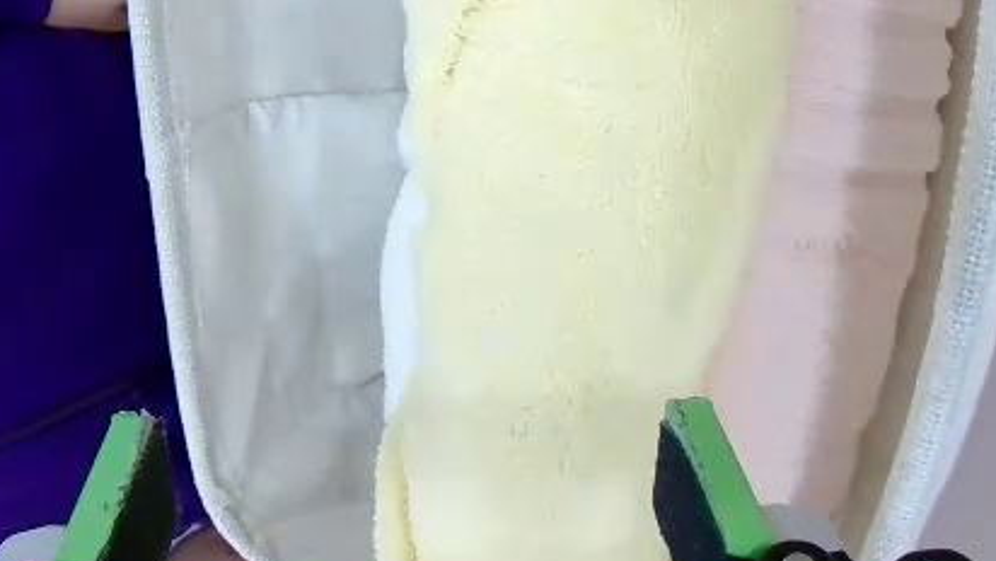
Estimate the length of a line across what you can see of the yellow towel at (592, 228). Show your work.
Physical size ≈ 6.4 cm
Opposite edges: (426, 220), (750, 236)
Apparent size = √((750 - 426)² + (236 - 220)²) = 324 px
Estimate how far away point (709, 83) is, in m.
0.15
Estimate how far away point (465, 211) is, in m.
0.17
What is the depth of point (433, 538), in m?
0.19
